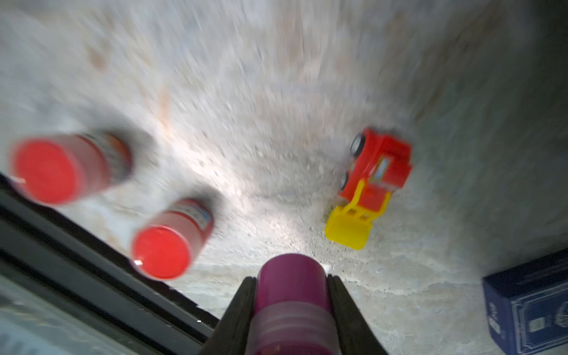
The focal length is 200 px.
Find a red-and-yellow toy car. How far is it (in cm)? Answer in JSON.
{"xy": [377, 174], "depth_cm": 10.6}
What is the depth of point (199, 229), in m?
0.117
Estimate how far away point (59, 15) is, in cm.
10.6
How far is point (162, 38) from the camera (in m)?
0.110
